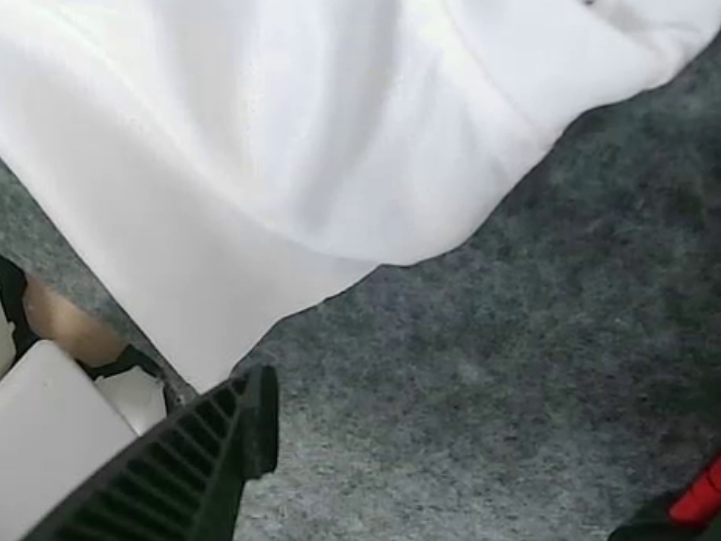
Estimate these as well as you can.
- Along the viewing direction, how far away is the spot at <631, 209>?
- Approx. 15.1 centimeters
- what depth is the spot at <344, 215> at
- Approx. 15.7 centimeters
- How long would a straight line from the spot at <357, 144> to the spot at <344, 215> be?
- Approx. 1.7 centimeters
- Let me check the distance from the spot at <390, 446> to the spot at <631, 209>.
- Approx. 9.6 centimeters
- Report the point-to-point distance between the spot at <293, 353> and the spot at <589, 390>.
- Approx. 7.7 centimeters
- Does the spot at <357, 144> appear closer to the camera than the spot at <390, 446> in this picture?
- Yes
